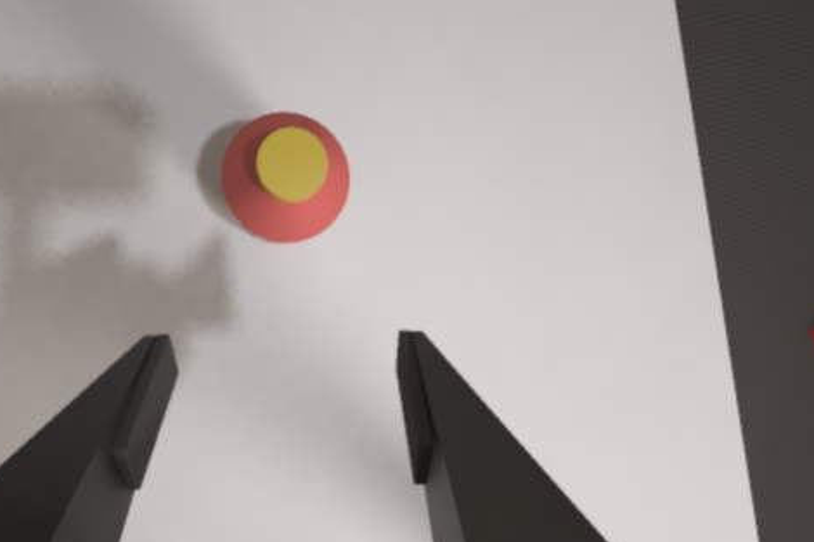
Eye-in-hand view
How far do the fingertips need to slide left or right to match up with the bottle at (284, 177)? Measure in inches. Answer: That's 0.3in left.
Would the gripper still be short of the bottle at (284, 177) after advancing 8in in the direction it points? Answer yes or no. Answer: no
